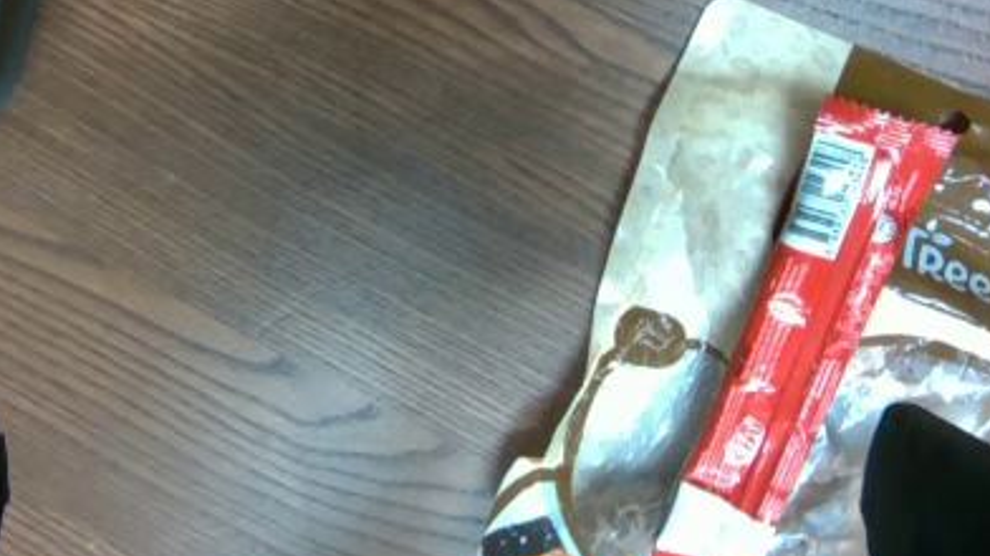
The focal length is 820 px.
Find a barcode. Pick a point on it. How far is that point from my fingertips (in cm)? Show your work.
Where the fingertips would meet: pixel (409, 452), depth ≈ 9.5 cm
Barcode: pixel (839, 157), depth ≈ 21.9 cm
Forward = object depth − fingertip depth = 21.9 − 9.5 = 12.4 cm
Right of the fingertips ≈ 11.4 cm
Down from the fingertips ≈ -3.5 cm
Total distance = √(forward² + right² + down²) = √(12.4² + 11.4² + (-3.5)²) = 17.2 cm
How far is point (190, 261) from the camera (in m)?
0.31
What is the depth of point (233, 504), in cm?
32.8
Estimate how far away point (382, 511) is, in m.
0.32
